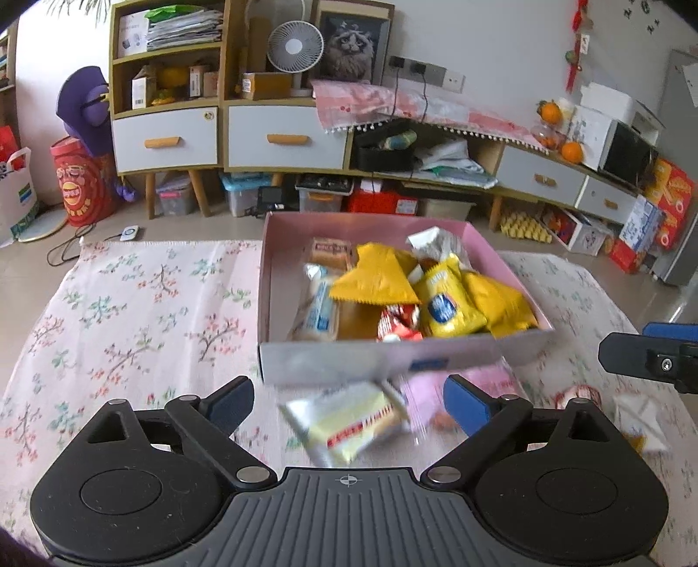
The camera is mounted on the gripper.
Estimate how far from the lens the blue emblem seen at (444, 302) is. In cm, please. 26.5 centimetres
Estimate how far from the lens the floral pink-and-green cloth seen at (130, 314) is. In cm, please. 26.1 centimetres
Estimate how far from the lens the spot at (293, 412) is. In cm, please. 20.8 centimetres
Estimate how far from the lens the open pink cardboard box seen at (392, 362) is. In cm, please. 22.9 centimetres
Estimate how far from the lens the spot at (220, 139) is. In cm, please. 82.4 centimetres
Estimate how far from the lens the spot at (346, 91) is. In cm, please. 83.0 centimetres
